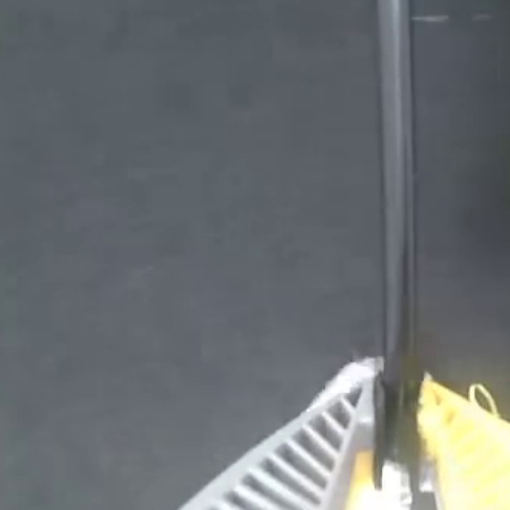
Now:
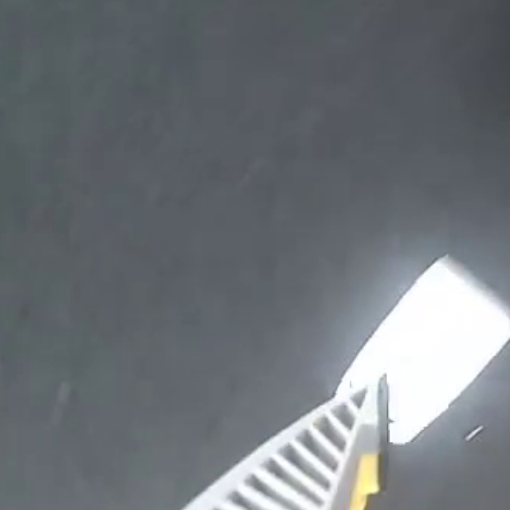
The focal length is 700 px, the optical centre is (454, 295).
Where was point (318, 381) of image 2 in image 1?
hidden
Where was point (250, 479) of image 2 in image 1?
on the gripper
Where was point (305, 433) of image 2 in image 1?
on the gripper
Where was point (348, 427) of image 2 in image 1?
on the gripper
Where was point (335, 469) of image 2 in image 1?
on the gripper
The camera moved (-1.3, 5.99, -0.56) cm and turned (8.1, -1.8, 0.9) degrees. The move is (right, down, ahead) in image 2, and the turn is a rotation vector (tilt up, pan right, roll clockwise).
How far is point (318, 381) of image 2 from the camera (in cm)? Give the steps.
In image 1: hidden, so can't triangulate
Estimated depth ≈ 22.6 cm
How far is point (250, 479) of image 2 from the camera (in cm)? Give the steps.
In image 1: it moves with the camera, so can't triangulate
Estimated depth ≈ 9.7 cm
